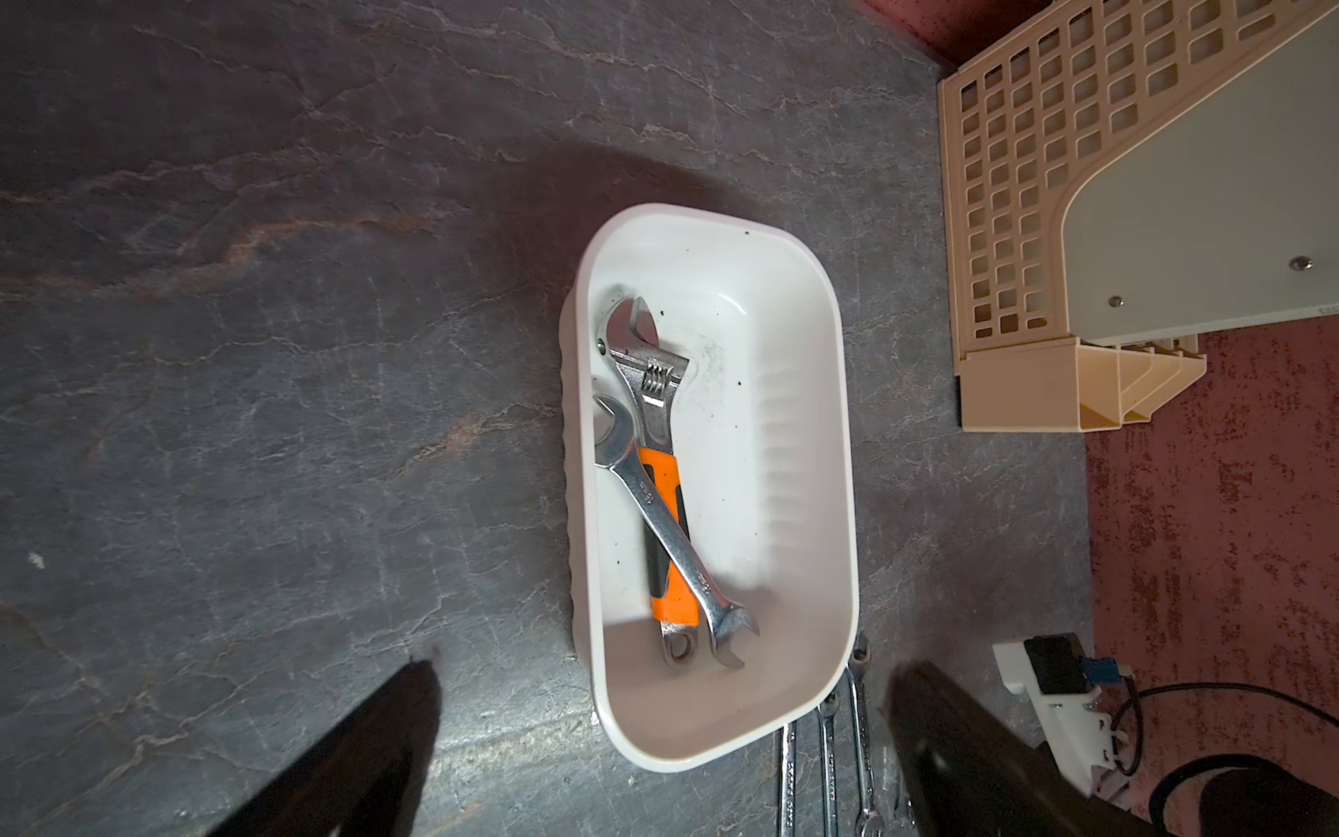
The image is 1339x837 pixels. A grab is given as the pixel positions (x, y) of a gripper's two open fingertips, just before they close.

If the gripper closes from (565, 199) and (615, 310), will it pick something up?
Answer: Yes

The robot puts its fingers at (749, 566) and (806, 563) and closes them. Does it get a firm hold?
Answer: No

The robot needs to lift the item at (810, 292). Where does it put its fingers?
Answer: [[627, 552], [697, 531]]

